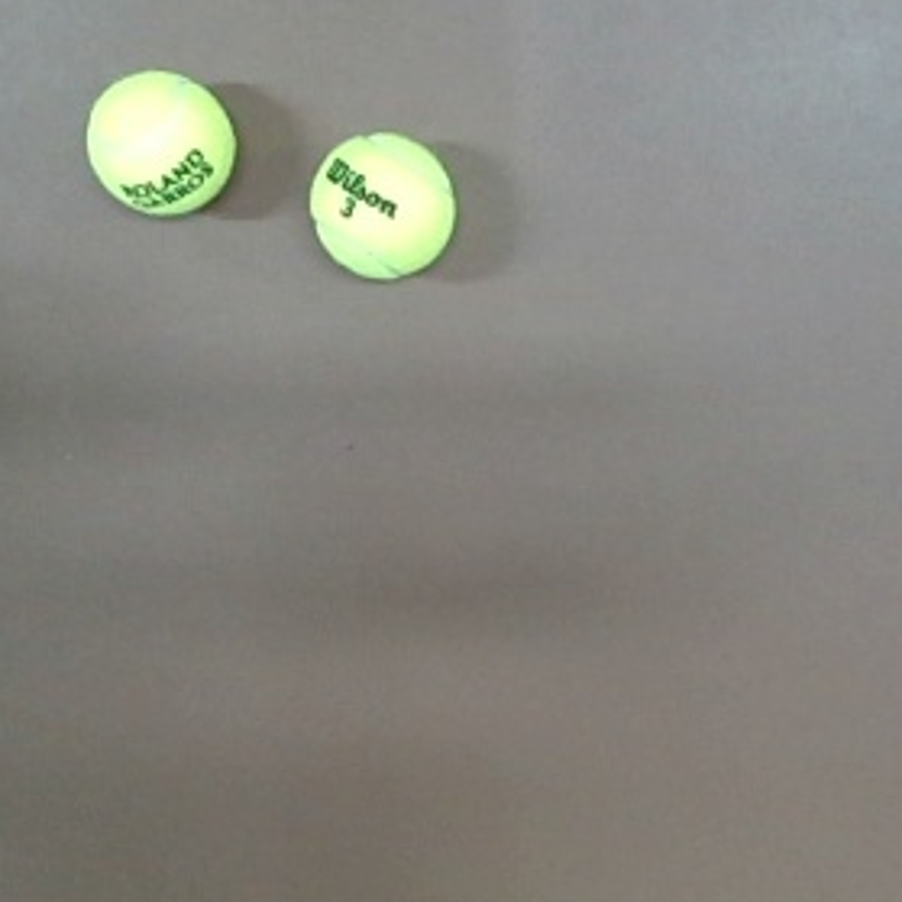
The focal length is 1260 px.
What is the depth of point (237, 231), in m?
0.651
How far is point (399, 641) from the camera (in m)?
0.700
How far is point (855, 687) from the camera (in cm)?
68.3
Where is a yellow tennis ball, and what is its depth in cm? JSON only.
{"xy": [163, 143], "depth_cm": 58.3}
